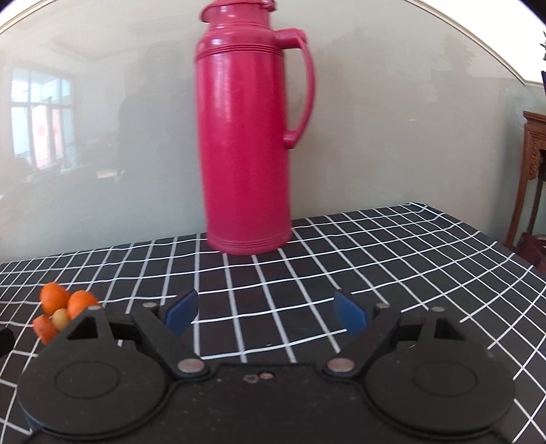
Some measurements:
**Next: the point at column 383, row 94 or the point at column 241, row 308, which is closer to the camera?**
the point at column 241, row 308

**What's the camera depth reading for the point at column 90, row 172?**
36.5 cm

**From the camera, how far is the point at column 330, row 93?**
41.7 cm

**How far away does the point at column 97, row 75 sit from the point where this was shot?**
30.3 cm

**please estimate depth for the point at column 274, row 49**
26.6 cm

